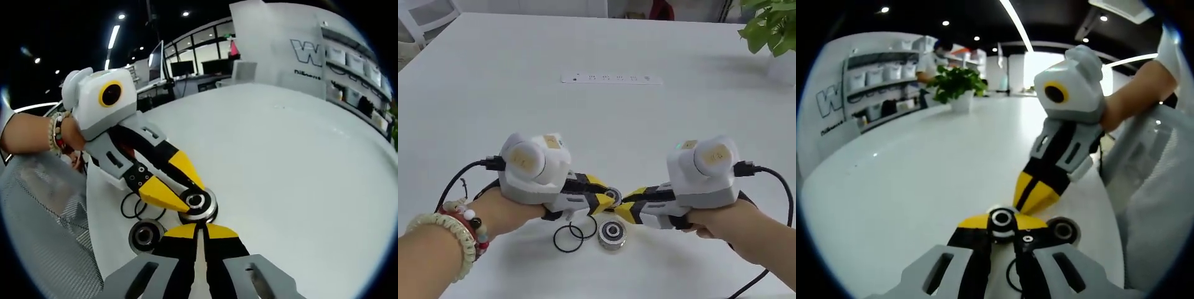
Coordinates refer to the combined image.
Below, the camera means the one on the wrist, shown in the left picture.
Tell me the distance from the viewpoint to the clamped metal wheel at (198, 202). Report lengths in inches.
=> 4.9
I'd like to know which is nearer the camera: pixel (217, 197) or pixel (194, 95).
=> pixel (217, 197)
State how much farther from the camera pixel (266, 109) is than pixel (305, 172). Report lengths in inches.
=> 8.3
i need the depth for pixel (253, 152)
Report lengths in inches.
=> 8.1
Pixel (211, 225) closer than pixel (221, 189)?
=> Yes.
